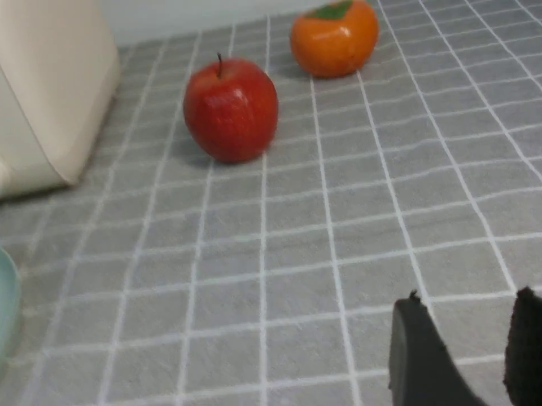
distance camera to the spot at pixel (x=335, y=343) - 11 inches
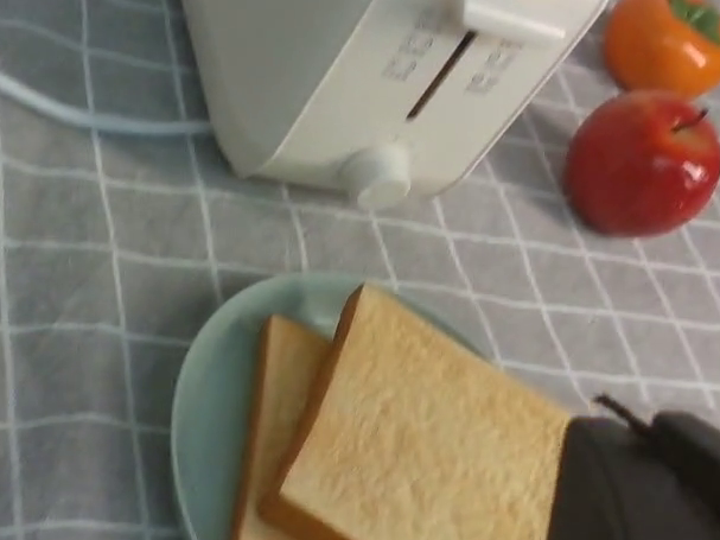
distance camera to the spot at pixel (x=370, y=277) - 21 inches
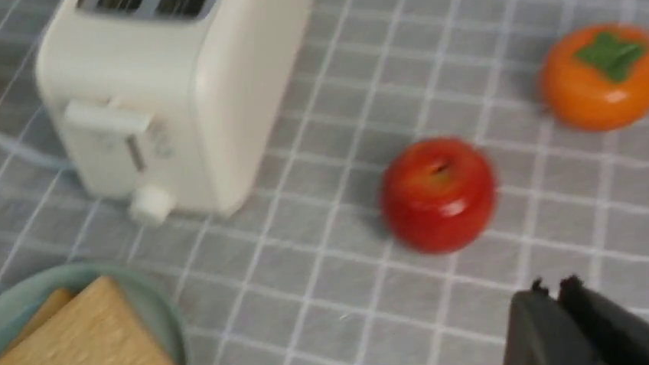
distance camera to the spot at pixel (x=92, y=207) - 22 inches
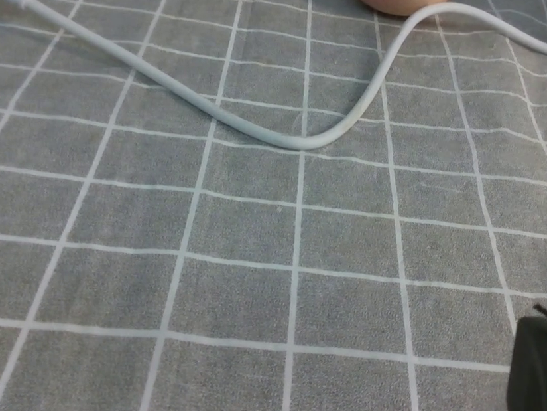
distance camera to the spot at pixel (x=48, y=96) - 12 inches
